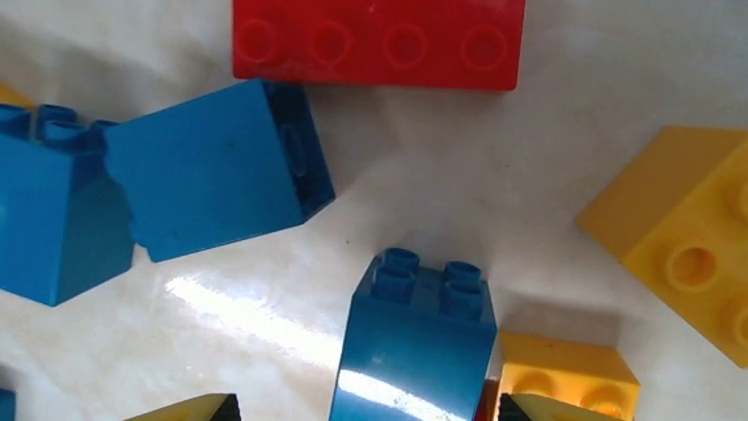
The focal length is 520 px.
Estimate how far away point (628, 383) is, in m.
0.12
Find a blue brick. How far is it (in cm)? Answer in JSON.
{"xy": [39, 218], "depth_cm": 11.9}
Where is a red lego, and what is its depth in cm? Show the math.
Pixel: (400, 5)
Endpoints: (233, 9), (523, 9)
Span in pixels = 523 − 233 = 290 px
Physical span ≈ 6.2 cm
Distance from the camera = focal length × physical span ÷ span in pixels = 520 × 6.2 ÷ 290 = 11.1 cm
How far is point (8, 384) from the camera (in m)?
0.17
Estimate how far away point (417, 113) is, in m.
0.13
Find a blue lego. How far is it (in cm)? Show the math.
Pixel: (421, 327)
Endpoints: (344, 341), (484, 376)
Span in pixels = √((484 − 344)² + (376 − 341)²) = 144 px
Physical span ≈ 3.1 cm
Distance from the camera = focal length × physical span ÷ span in pixels = 520 × 3.1 ÷ 144 = 11.2 cm
